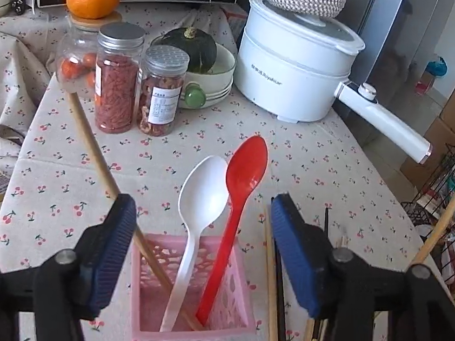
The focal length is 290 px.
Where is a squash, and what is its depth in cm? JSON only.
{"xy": [192, 40], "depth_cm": 45.3}
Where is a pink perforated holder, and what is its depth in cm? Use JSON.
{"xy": [231, 317], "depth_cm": 17.0}
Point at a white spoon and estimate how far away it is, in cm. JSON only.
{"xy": [203, 197], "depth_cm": 19.5}
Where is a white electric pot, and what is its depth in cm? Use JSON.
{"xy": [293, 65], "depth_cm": 44.3}
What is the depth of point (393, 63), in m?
0.66
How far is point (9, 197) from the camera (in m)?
0.27
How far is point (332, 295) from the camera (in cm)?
6.4
